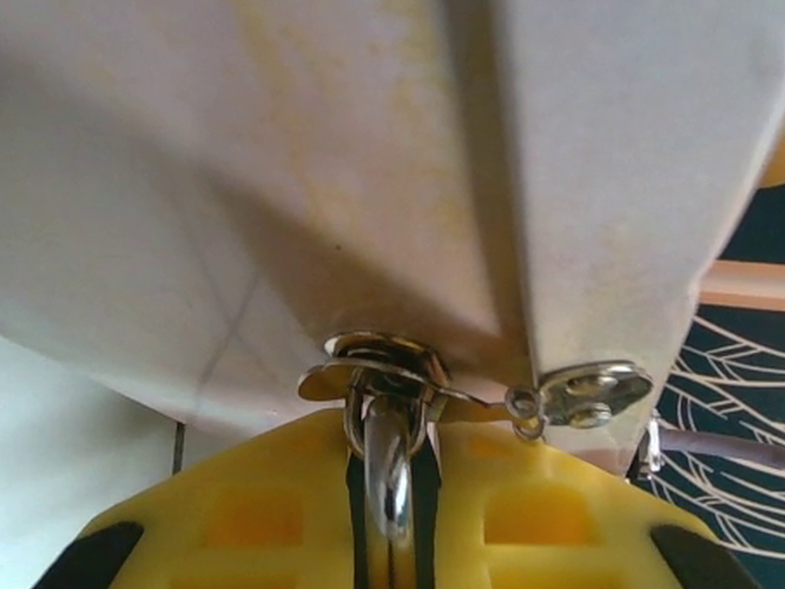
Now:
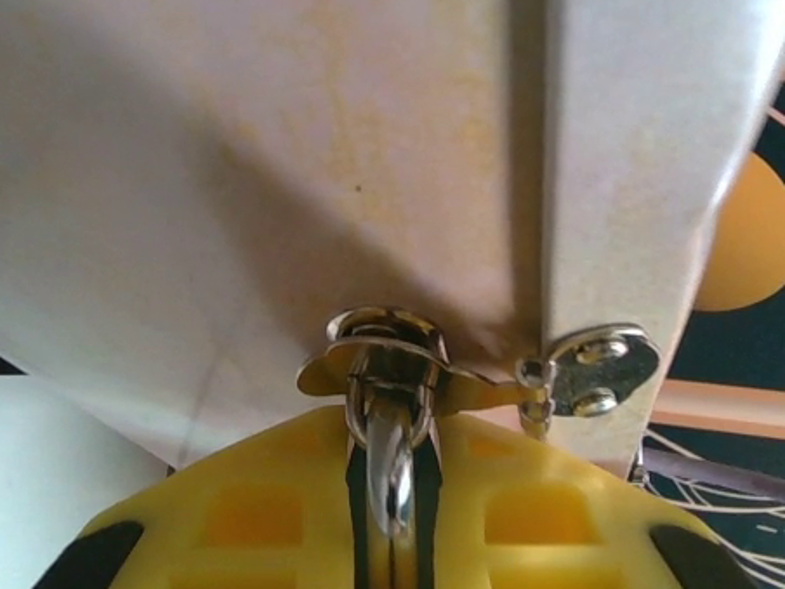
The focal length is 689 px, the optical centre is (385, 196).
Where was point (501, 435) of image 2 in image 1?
moved
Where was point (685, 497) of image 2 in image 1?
[717, 373]
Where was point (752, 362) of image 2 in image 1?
out of view
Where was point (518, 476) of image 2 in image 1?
on the gripper
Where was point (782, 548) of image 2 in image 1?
out of view
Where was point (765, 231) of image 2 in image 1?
out of view
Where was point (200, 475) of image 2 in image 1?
on the gripper
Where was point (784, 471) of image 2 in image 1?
out of view
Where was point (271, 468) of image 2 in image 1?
on the gripper
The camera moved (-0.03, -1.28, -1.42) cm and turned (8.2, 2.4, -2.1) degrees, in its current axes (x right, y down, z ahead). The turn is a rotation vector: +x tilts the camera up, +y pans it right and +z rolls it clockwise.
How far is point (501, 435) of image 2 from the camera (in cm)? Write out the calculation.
Match in image 1: it moved, so can't triangulate
Estimated depth ≈ 8.3 cm
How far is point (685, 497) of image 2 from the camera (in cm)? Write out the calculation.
Match in image 1: (717, 373)
Lens distortion: small
With the camera's turn undone = (717, 373) rotated by (-8.2, -2.4, 2.1) degrees = (689, 490)
Shift in y = 490 − 497 = -7 px, too small to triangulate
Estimated depth ≈ 62.9 cm
